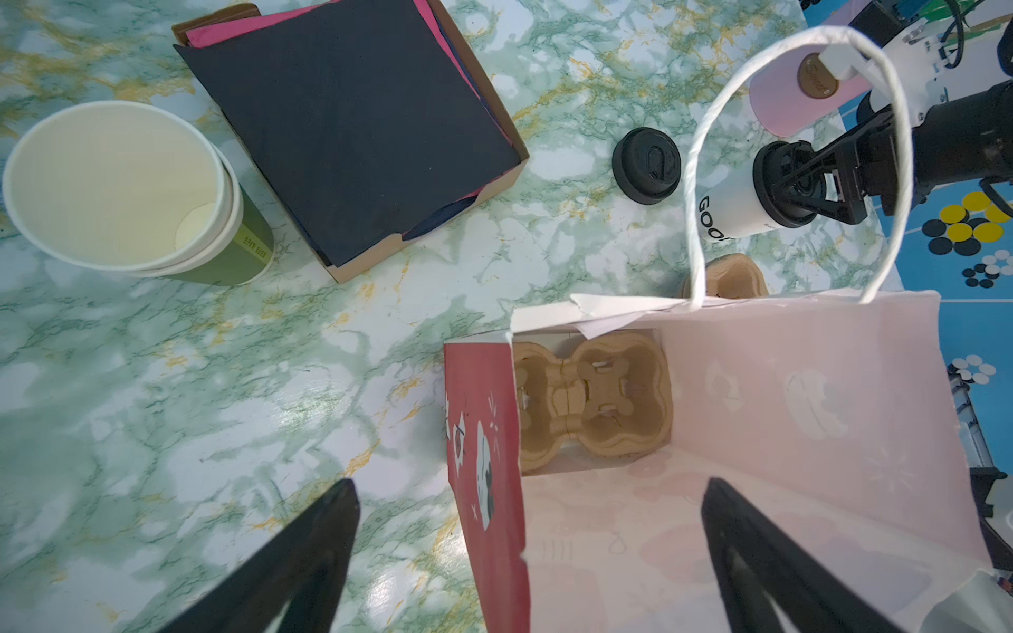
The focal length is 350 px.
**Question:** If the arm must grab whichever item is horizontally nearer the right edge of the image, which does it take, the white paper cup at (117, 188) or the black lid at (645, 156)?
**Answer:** The black lid.

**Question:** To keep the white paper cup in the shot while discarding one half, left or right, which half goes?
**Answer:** Right.

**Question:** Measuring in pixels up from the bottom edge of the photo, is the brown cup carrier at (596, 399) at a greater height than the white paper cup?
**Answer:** No.

